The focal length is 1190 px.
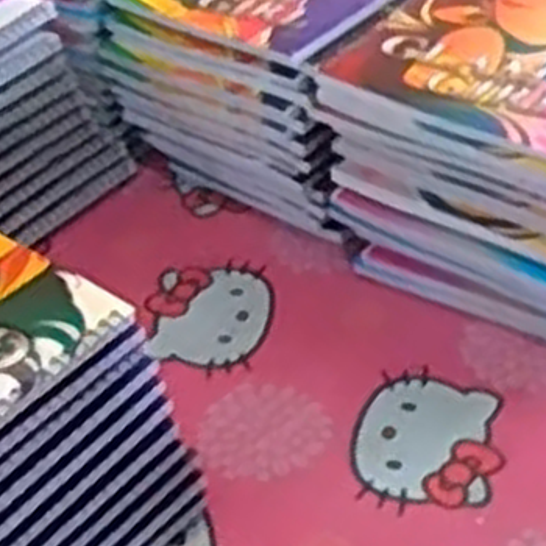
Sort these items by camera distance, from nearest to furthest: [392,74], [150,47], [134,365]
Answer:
[134,365] → [392,74] → [150,47]

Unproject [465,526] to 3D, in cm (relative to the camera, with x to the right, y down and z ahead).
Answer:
(8.8, 11.6, 53.6)

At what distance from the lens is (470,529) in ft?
1.755

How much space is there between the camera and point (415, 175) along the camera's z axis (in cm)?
61.8

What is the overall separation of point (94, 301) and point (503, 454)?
214mm

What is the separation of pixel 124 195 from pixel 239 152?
0.116 m

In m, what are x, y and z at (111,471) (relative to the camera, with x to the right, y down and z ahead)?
(-0.067, 0.083, 0.501)

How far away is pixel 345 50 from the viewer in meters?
0.644

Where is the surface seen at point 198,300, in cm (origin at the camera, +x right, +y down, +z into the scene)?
(-4.2, 1.6, 68.1)

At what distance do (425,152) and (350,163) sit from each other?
56mm

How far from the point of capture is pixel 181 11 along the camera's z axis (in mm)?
696

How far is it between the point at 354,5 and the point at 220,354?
0.213m

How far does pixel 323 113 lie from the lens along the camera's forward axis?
0.632m

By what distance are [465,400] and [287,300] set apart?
13.0cm

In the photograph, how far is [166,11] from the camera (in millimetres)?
709

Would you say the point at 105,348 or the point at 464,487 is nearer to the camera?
the point at 105,348

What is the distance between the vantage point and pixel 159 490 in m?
0.526

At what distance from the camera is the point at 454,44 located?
0.629 metres

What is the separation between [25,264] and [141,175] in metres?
0.291

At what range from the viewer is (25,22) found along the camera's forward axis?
0.710m

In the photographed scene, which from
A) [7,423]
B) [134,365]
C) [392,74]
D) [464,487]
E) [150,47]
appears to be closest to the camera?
[7,423]

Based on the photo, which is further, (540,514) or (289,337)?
(289,337)
